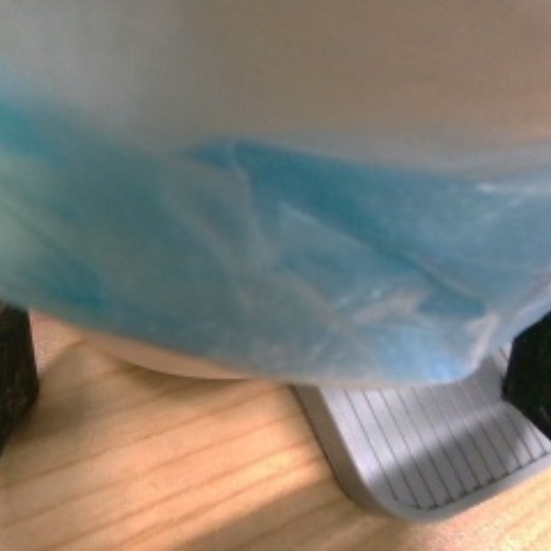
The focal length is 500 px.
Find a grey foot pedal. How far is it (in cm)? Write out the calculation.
Position in the image: (418, 441)
Endpoints: (334, 471), (500, 391)
Size in the image = sqrt((500 - 334)**2 + (471 - 391)**2) = 184 px
Real size ~ 3.4 cm
Depth = focal length * real size / size in the image = 500 * 3.4 / 184 = 9.2 cm
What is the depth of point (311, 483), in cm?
9.5
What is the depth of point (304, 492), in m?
0.094
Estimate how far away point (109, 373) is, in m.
0.101
